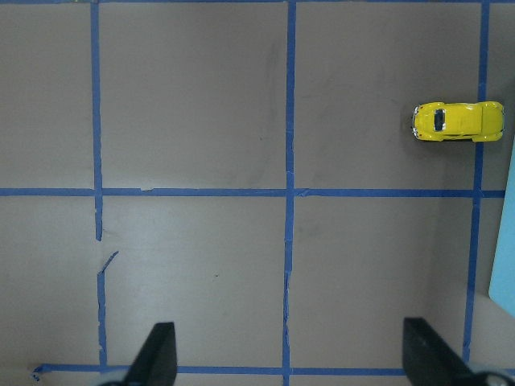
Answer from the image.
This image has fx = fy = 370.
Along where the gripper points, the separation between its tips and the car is 29 cm.
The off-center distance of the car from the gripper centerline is 20 cm to the right.
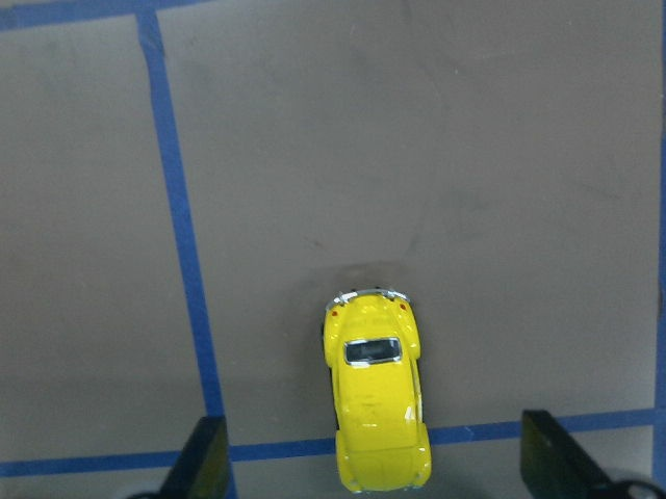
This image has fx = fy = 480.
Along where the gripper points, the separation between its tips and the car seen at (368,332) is 7 cm.
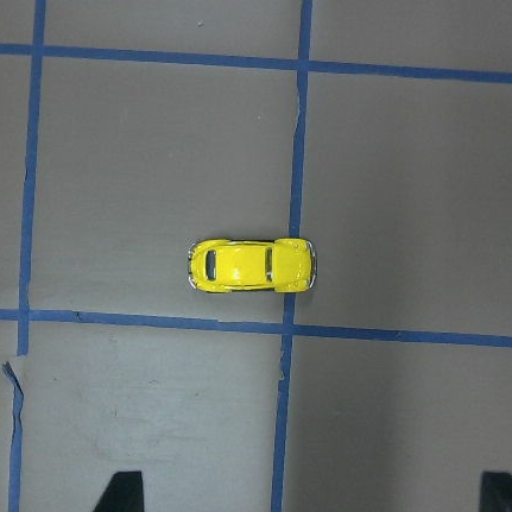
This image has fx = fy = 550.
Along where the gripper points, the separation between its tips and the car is 32 cm.
